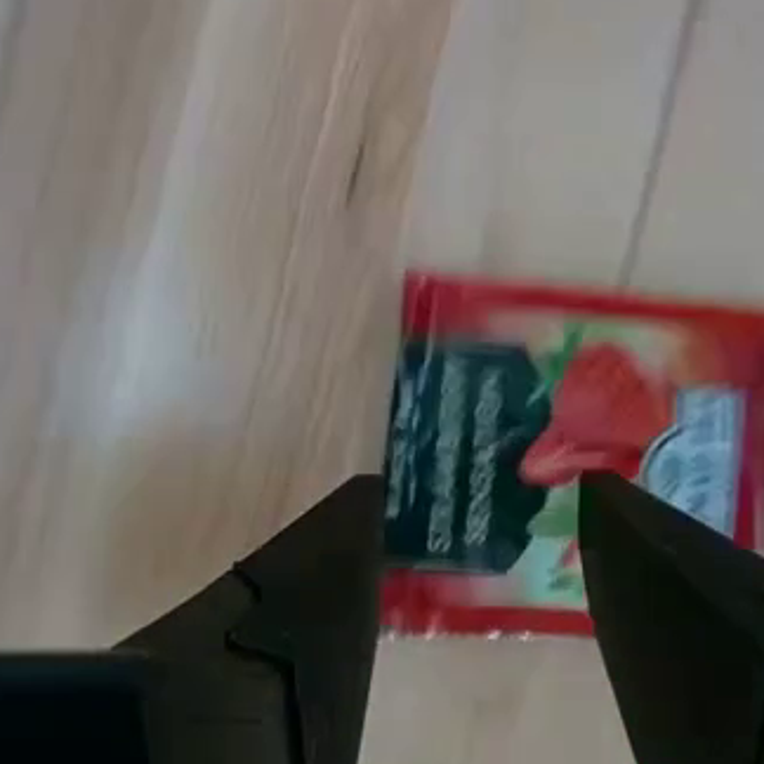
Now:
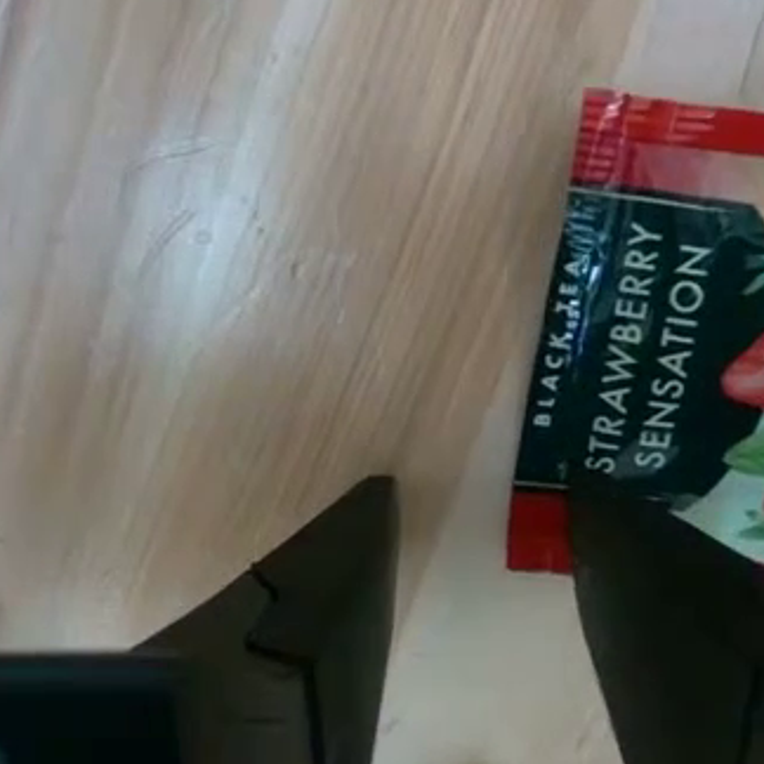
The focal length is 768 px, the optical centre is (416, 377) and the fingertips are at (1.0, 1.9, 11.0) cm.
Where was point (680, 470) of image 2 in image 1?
[496, 542]
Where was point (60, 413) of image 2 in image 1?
[0, 552]
